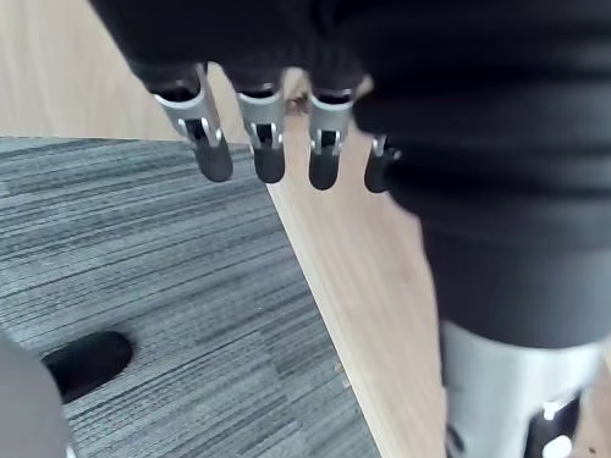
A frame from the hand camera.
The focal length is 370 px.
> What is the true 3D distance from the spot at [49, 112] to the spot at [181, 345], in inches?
approximately 13.5 inches
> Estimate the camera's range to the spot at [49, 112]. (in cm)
approximately 45.9 centimetres
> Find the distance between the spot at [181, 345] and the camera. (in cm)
approximately 55.4 centimetres
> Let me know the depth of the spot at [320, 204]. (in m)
approximately 0.650 metres
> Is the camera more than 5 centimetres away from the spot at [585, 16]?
no
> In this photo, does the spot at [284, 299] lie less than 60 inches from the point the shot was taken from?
yes
